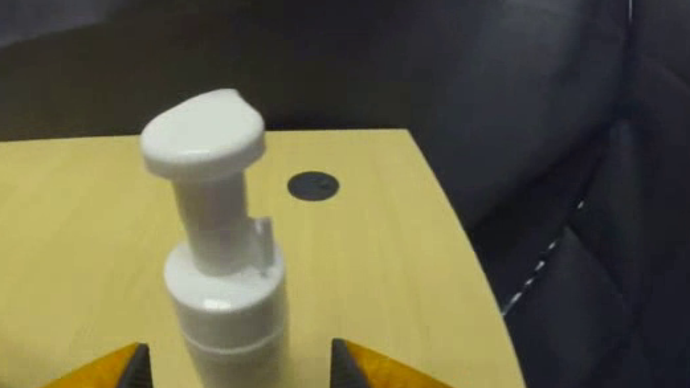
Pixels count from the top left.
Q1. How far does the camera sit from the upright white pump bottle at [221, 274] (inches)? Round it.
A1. 6

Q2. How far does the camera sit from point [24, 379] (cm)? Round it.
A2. 22

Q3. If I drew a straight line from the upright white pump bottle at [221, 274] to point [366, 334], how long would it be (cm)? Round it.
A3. 20

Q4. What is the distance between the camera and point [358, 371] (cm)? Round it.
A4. 12

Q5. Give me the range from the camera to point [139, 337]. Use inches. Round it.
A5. 11

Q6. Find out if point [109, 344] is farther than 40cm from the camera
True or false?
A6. False

